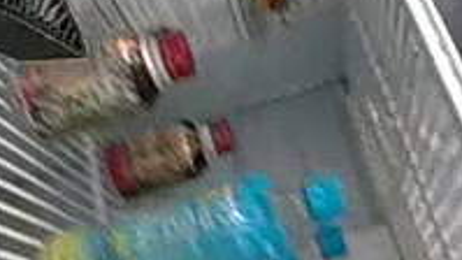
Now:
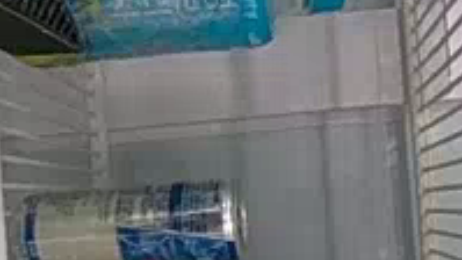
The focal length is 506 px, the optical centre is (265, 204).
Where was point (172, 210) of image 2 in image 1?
out of view
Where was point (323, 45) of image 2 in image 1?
out of view
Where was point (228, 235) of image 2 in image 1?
out of view
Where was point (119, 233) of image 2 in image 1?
out of view
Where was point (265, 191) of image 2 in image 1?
out of view
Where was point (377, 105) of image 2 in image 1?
out of view
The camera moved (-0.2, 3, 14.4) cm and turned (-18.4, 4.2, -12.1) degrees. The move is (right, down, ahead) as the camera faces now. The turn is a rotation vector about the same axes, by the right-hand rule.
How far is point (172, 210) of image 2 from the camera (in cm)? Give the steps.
Same point in image 1: out of view, so can't triangulate
Depth by eye ≈ 28.5 cm
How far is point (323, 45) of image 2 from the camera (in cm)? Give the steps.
Same point in image 1: out of view, so can't triangulate
Depth by eye ≈ 44.0 cm
